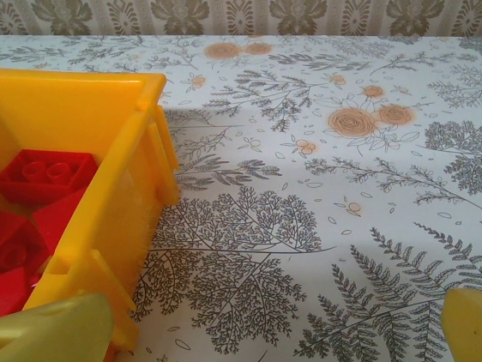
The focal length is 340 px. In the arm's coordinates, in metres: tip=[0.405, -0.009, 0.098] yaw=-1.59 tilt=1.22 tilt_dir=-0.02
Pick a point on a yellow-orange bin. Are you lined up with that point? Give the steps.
Yellow-orange bin: pixel (99, 146)
Going straight down, the gripper lands: below the image
Gap right in the image ≈ -0.117 m
Gap up in the image ≈ 0.134 m
Image right, in the arm's axes = (cos(yaw), sin(yaw)) = (cos(-1.59), sin(-1.59)) = (-0.019, -1.000)
Image up, in the arm's axes = (-sin(yaw), cos(yaw)) = (1.000, -0.019)
Move = gap right × image right + gap up × image up = -0.117 × (-0.019, -1.000) + 0.134 × (1.000, -0.019) = (0.136, 0.114) m
New position = tip + move = (0.405, -0.009) + (0.136, 0.114) = (0.541, 0.105) m
Length of the move = √(0.136² + 0.114²) = 0.177 m
Lined up (within 0.02 m)? 0.177 ≥ 0.02, so no
